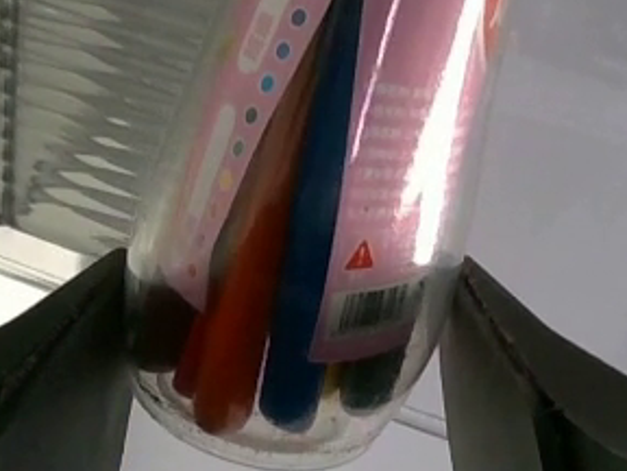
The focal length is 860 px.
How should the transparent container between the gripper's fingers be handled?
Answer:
It should be held with a steady, moderate grip so that it neither slips nor is crushed.
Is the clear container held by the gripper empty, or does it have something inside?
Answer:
The clear container has several coloured, pen-like items inside it.
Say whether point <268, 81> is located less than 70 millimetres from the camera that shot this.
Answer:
no
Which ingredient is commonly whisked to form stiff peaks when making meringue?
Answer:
Egg whites
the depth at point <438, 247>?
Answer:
roughly 121 millimetres
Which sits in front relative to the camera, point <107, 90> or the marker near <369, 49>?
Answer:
the marker near <369, 49>
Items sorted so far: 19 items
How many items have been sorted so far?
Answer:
19 items
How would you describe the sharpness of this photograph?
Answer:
Somewhat soft and blurry
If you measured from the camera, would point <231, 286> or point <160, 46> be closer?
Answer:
point <231, 286>
